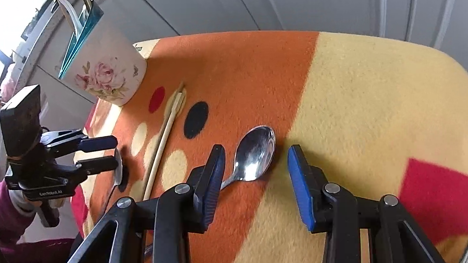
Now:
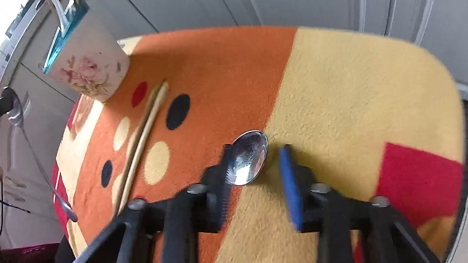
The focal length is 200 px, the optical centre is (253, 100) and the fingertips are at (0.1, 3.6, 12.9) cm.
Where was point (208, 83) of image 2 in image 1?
[227, 90]
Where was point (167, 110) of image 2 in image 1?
[185, 117]
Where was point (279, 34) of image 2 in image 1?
[300, 38]
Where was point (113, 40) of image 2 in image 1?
[129, 44]
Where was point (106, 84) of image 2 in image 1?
[123, 88]
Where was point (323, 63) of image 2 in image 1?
[346, 71]
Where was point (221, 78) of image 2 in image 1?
[241, 85]
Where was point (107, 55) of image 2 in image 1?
[123, 60]
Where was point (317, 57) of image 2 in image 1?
[340, 64]
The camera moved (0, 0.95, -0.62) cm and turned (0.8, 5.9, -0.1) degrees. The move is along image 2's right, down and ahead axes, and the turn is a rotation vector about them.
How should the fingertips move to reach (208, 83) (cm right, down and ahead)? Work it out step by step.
In image 1: (227, 90)
Lens distortion: small
Without the rotation = (227, 90) rotated by (-0.8, -5.9, 0.1) degrees = (206, 93)
Disparity in y = 93 - 83 = 10 px
Pixels from centre = 93 - 100 = -7 px
Depth = (focal length * move down - pixels from centre * move ahead) / disparity = (200 * 0.95 - (-7) * (-0.62)) / 10 = (190 - 4.34) / 10 = 185.66 / 10 = 18.6 cm
Right of the camera = (x - centre x) * depth / focal length = (208 - 253) * 18.6 / 200 = -4.2 cm
Down from the camera = (y - centre y) * depth / focal length = (83 - 100) * 18.6 / 200 = -1.6 cm
Offset = (right, down, depth) - fingertips = (-4.2, -1.6, 18.6) - (0.1, 3.6, 12.9) = (-4.3, -5.2, 5.7) cm
Between the fingers? no
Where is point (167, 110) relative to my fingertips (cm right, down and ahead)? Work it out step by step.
In image 1: (185, 117)
Lens distortion: too large to triangulate
Estimated depth: about 18.5 cm
Right of the camera: about -8.5 cm
Down from the camera: about 1.0 cm
Offset = (right, down, depth) - fingertips = (-8.5, 1.0, 18.5) - (0.1, 3.6, 12.9) = (-8.6, -2.6, 5.6) cm
Between the fingers? no
